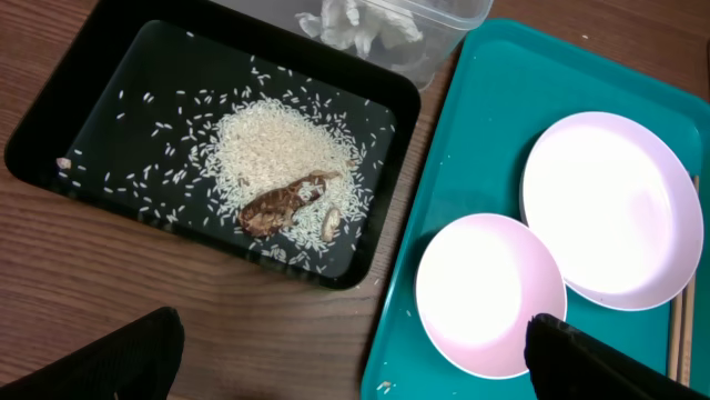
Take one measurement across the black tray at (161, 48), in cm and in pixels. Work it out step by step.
Physical size ≈ 26.9 cm
Edge pixels: (56, 70), (393, 189)
Size in the image = √((393 - 56)² + (189 - 70)²) = 357 px
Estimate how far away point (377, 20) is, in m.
0.284
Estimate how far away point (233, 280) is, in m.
0.287
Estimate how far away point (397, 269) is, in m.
0.297
